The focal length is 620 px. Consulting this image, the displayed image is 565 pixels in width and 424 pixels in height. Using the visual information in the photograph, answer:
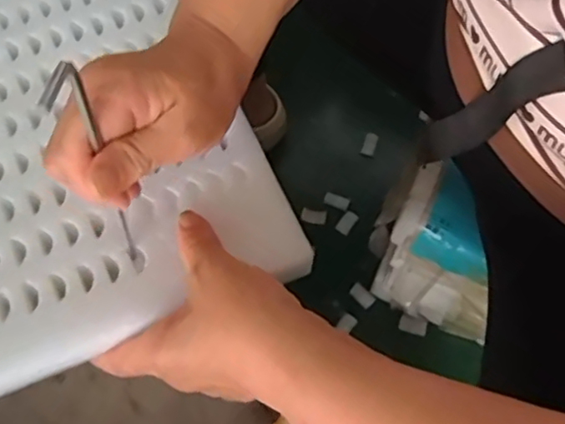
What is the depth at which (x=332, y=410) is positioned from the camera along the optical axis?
0.859 feet

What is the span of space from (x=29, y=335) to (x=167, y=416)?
211 mm

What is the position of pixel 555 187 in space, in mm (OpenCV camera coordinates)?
(142, -13, 324)

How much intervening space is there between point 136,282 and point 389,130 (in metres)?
0.521

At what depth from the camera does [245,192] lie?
0.380m

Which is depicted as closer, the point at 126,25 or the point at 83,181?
the point at 83,181

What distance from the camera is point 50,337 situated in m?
0.332

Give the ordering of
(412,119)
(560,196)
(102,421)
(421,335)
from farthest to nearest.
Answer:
(412,119), (421,335), (102,421), (560,196)

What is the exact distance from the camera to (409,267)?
0.542m

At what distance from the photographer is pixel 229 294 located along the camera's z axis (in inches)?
11.86

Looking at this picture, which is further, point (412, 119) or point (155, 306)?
point (412, 119)

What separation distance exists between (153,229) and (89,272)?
4.3 centimetres

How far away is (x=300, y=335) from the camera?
0.282 m

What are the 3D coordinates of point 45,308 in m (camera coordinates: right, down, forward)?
(-0.129, 0.052, 0.339)

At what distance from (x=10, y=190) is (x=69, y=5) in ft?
0.492

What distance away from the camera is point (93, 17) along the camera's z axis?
436 millimetres

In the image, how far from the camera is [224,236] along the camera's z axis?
1.220 feet

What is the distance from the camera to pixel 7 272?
34.6 centimetres

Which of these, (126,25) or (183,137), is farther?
(126,25)

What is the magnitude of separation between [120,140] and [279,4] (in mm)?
121

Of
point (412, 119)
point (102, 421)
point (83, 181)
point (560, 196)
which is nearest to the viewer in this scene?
point (83, 181)

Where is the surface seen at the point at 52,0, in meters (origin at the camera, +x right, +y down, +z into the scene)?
(-0.165, -0.151, 0.439)

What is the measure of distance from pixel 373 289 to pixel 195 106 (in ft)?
1.428
